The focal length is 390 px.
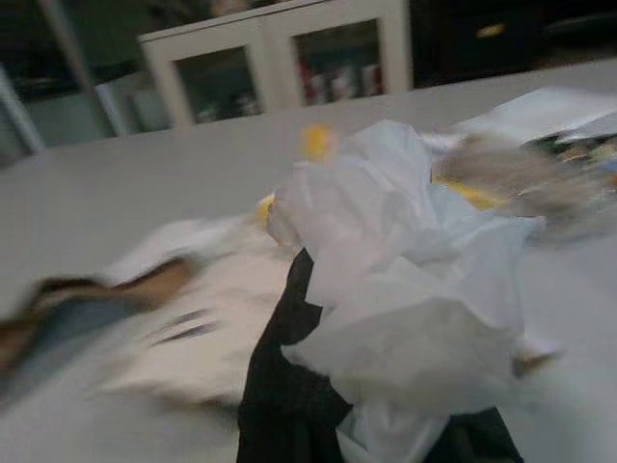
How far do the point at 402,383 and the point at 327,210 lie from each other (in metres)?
0.032

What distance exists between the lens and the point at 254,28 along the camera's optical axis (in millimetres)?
1012

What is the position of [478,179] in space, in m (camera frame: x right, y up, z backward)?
(0.131, 0.041, -0.299)

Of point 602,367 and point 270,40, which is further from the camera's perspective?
point 270,40

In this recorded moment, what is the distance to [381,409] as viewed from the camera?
61mm

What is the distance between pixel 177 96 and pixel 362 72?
0.547m

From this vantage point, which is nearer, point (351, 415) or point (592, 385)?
point (351, 415)

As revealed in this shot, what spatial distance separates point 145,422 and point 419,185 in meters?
0.215

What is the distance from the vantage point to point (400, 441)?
2.37 inches

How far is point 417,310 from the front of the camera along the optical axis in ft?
0.199

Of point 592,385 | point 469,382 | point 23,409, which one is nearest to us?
point 469,382

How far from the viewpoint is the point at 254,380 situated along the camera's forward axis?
6.7 centimetres

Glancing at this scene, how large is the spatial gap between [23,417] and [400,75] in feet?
3.387

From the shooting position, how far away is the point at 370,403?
0.062m

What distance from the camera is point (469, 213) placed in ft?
0.233

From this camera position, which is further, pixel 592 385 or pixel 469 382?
pixel 592 385

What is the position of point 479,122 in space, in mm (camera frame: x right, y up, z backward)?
(193, 126, -436)

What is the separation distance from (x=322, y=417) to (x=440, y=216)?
0.039m

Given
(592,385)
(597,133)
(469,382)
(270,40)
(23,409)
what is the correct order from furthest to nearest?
(270,40)
(597,133)
(23,409)
(592,385)
(469,382)

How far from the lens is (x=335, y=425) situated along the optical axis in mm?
62

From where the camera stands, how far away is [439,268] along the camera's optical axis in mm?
64

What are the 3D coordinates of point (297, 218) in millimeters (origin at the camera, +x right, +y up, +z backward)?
(-2, 3, -76)
